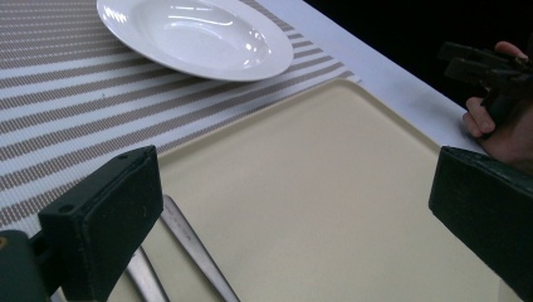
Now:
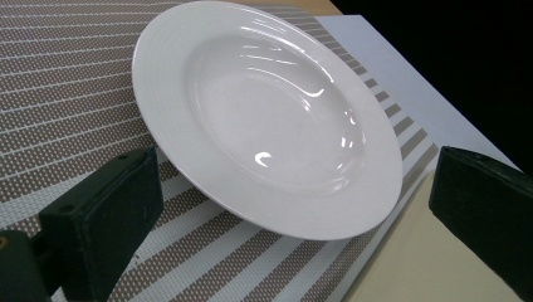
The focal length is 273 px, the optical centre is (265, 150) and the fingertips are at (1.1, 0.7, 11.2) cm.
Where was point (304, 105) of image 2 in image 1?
[219, 35]
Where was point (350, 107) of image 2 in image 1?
[252, 27]
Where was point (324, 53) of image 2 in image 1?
[231, 0]
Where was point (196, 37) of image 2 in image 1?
out of view
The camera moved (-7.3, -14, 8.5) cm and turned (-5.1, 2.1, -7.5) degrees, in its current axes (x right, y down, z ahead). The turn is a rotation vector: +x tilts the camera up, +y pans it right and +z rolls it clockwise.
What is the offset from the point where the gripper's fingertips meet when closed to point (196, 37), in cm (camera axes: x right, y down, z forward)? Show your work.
Match in image 1: out of view, so can't triangulate
Depth by eye: about 20.2 cm
Right of the camera = (x - centre x) * depth / focal length = (196 - 265) * 20.2 / 273 = -5.1 cm
Down from the camera = (y - centre y) * depth / focal length = (37 - 150) * 20.2 / 273 = -8.4 cm
Offset = (right, down, depth) - fingertips = (-5.1, -8.4, 20.2) - (1.1, 0.7, 11.2) = (-6.2, -9.1, 9.0) cm
Between the fingers? no
